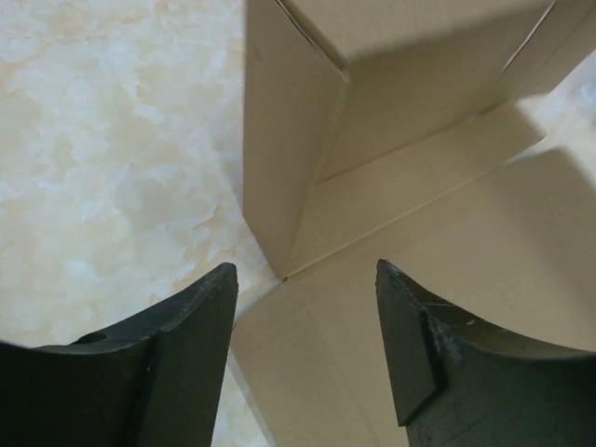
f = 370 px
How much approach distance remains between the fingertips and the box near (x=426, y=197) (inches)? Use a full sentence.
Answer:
Along the tool axis, the box near (x=426, y=197) sits beyond the tool tip by 5.8 in.
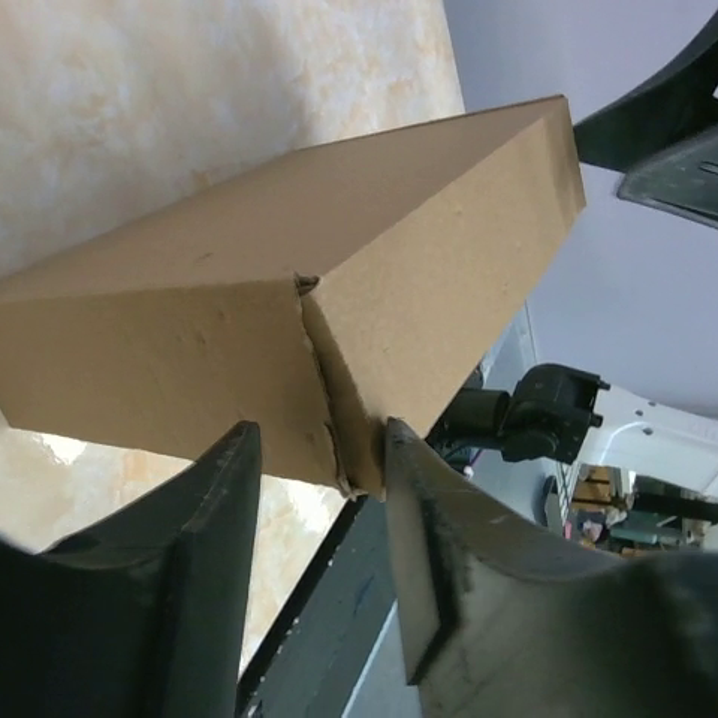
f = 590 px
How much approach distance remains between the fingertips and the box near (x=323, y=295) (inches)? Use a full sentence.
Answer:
Along the tool axis, the box near (x=323, y=295) sits beyond the tool tip by 0.5 in.
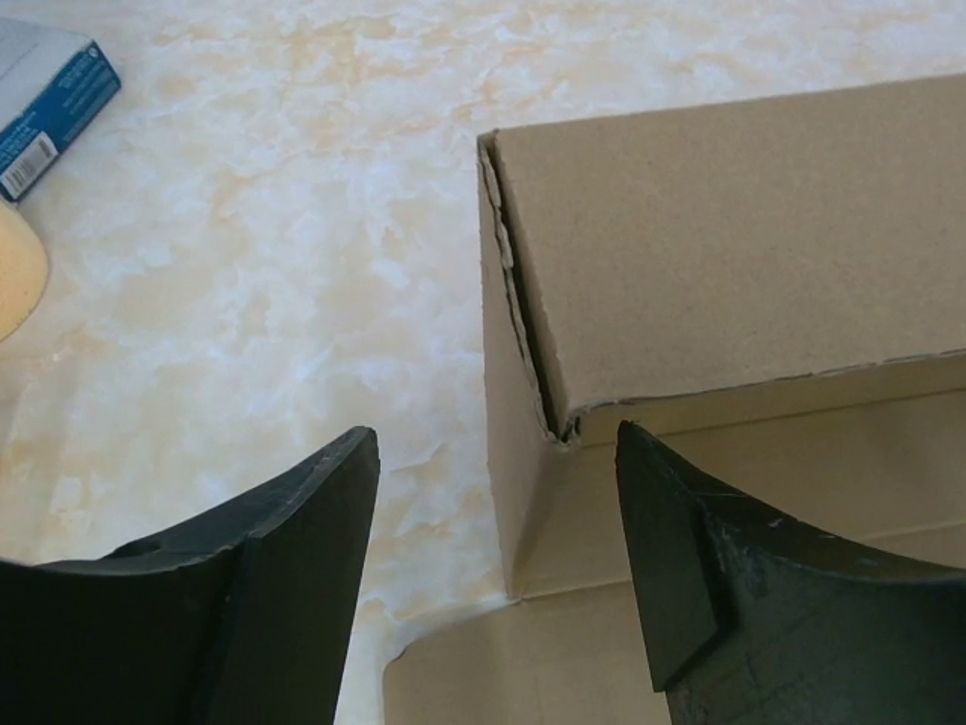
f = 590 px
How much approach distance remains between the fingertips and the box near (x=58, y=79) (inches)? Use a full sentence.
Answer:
Along the tool axis, the box near (x=58, y=79) sits beyond the tool tip by 10.1 in.
